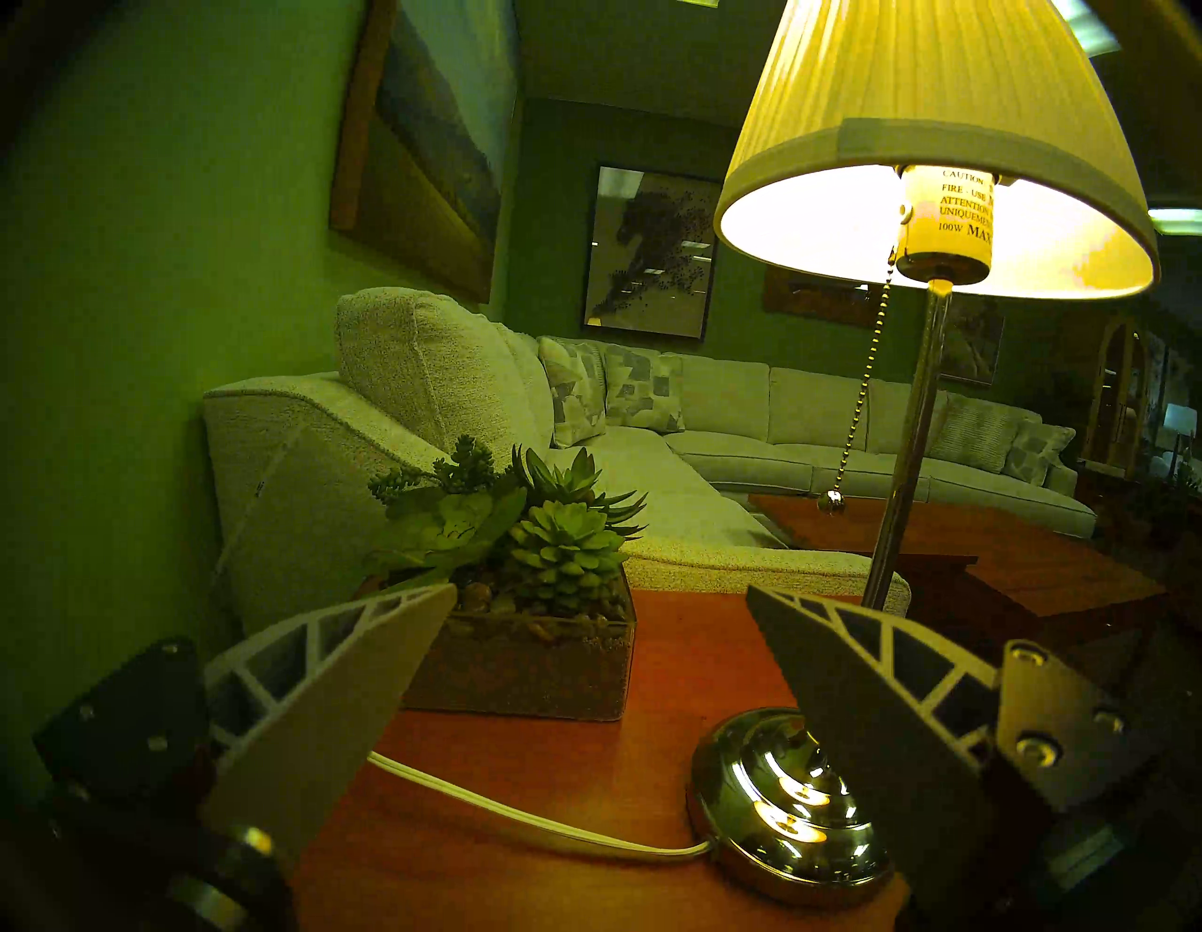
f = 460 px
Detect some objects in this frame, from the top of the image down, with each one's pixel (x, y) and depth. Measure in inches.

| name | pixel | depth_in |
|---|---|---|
| framed wall picture | [430, 103] | 37.9 |
| framed wall picture | [651, 246] | 106.3 |
| framed wall picture | [784, 291] | 109.5 |
| framed wall picture | [975, 325] | 111.0 |
| patterned throw pillow | [574, 371] | 70.4 |
| patterned throw pillow | [644, 386] | 88.9 |
| patterned throw pillow | [976, 433] | 97.6 |
| patterned throw pillow | [1036, 447] | 85.9 |
| beige sectional sofa | [294, 459] | 19.2 |
| potted succulent planter | [542, 623] | 12.1 |

